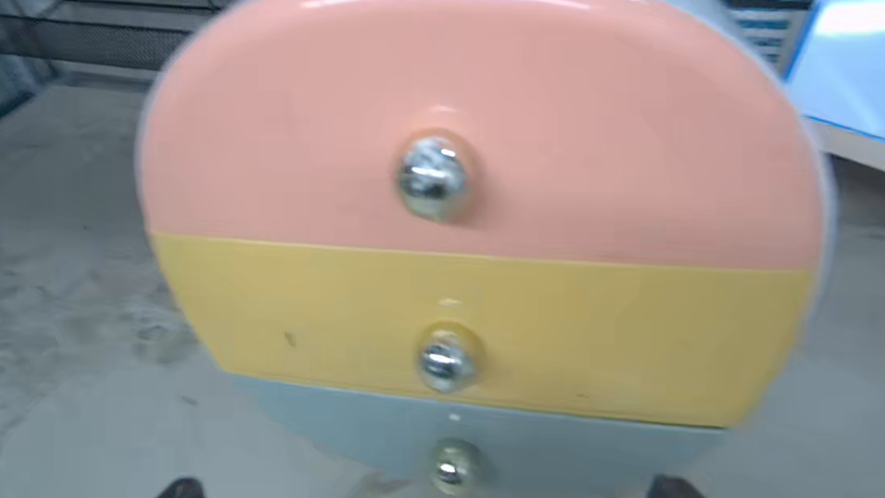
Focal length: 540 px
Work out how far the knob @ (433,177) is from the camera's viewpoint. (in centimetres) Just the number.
12.6
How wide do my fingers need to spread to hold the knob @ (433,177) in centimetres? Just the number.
1.7
